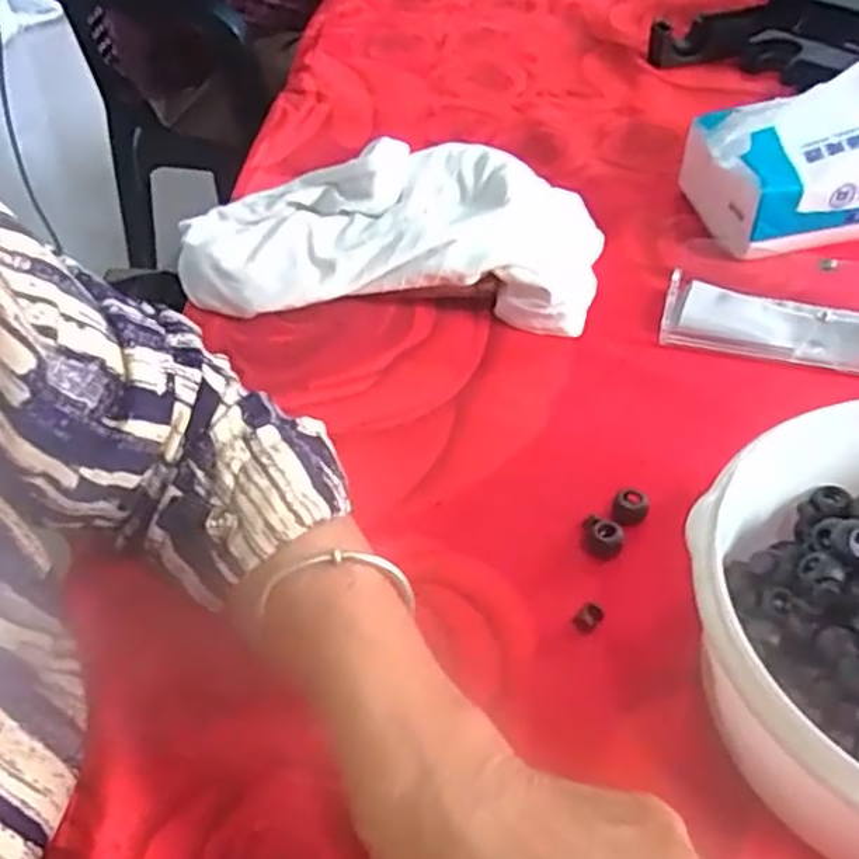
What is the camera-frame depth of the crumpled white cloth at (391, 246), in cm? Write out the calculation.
Edge pixels: (184, 222), (604, 249)
True span across the view ~ 24.3 cm
Span in the image = sqrt((604 - 184)**2 + (249 - 222)**2) = 421 px
Focal length ~ 840 px
Depth = focal length * true span / span in the image = 840 * 24.3 / 421 = 48.5 cm
